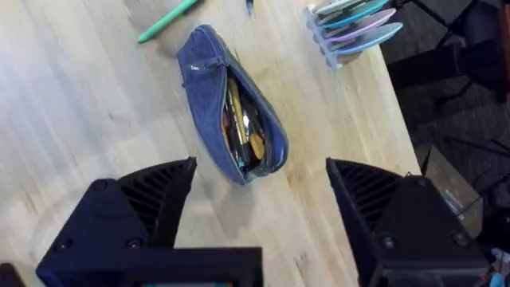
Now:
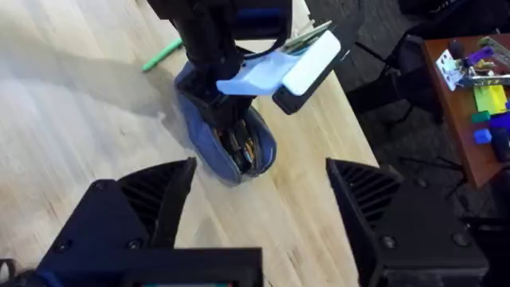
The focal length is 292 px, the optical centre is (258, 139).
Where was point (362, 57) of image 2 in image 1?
[420, 17]
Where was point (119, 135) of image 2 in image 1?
[109, 119]
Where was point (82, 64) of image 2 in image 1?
[66, 33]
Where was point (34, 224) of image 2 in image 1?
[11, 216]
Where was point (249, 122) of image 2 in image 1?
[260, 112]
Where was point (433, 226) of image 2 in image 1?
on the gripper
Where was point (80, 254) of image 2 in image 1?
on the gripper
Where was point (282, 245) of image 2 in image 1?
[289, 250]
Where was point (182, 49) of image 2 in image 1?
[189, 16]
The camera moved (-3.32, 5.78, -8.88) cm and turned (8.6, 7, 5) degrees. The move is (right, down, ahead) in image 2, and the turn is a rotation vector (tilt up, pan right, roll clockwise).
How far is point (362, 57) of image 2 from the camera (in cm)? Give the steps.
In image 1: (420, 17)
Lens distortion: small
With the camera's turn undone = (420, 17) rotated by (-8.6, -7, -5) degrees = (361, 60)
Shift in y = 60 - 57 = 3 px, too small to triangulate
Depth by eye ≈ 226.6 cm
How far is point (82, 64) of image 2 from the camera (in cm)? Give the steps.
In image 1: (66, 33)
Lens distortion: small
With the camera's turn undone = (66, 33) rotated by (-8.6, -7, -5) degrees = (12, 92)
Shift in x = 12 - 82 = -70 px
Pixels from centre = 12 - 258 = -246 px
Depth = (focal length · move right - pixels from centre · move ahead) / shift = (292 · (-3.32) - (-246) · (-8.88)) / (-70) = (-969.44 - 2184.48) / (-70) = -3153.92 / (-70) = 45.1 cm
